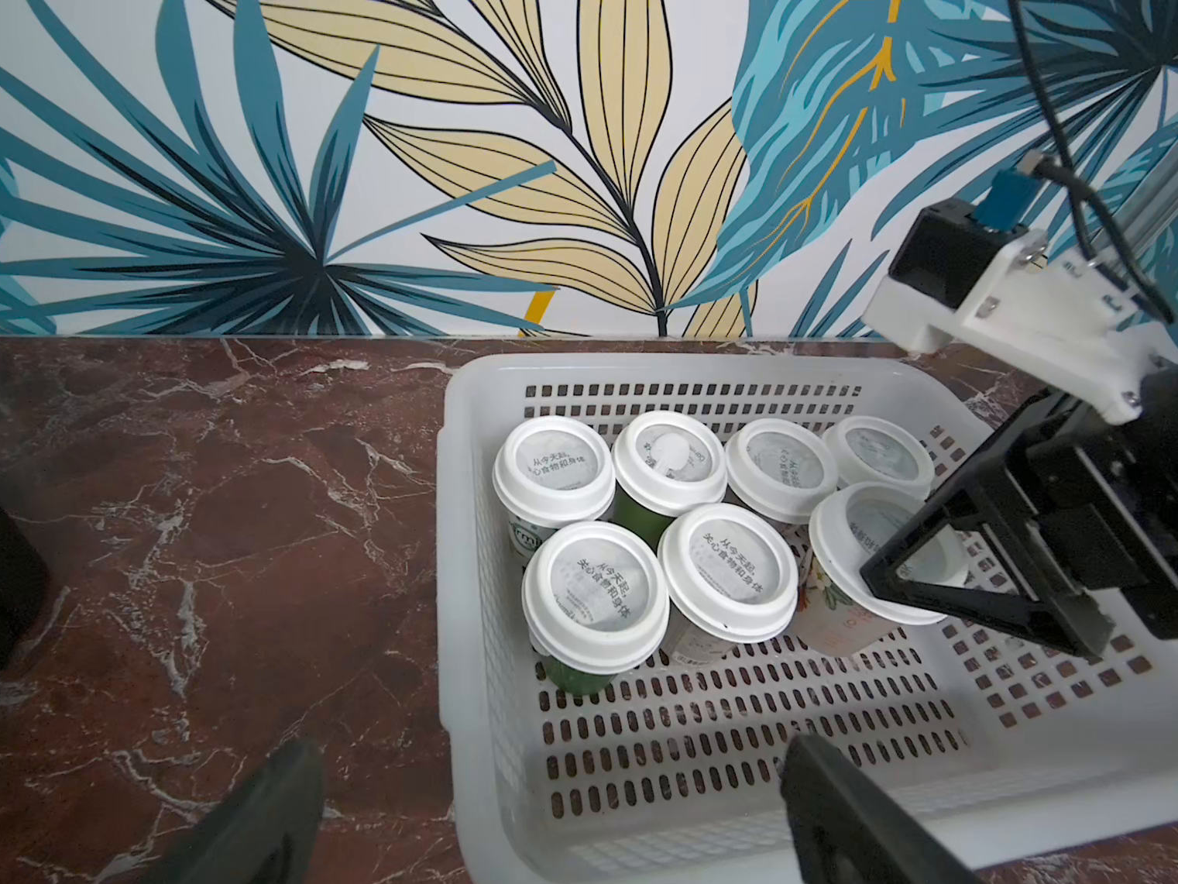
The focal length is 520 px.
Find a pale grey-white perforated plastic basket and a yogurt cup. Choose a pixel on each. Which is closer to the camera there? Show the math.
Pale grey-white perforated plastic basket: pixel (616, 792), depth ≈ 26.8 cm
Yogurt cup: pixel (554, 469), depth ≈ 30.3 cm
Comparison: 26.8 < 30.3
Closer to the camera: pale grey-white perforated plastic basket
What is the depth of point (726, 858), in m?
0.174
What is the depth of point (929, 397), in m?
0.367
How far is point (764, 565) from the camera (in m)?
0.281
